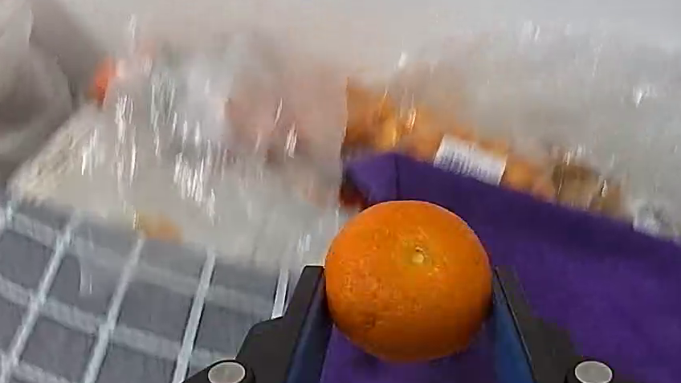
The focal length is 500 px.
**distance the grey checked cloth at (30, 305) and the purple towel at (637, 301)
Options: 24.6 inches | 10.7 inches | 16.2 inches | 7.0 inches**
16.2 inches

**Check whether the width of the orange at (409, 272) is under 0.7 inches.
Options: No | Yes**
No

**Does the grey checked cloth at (30, 305) or the orange at (409, 272) sit farther from the camera?
Options: the orange | the grey checked cloth**
the grey checked cloth

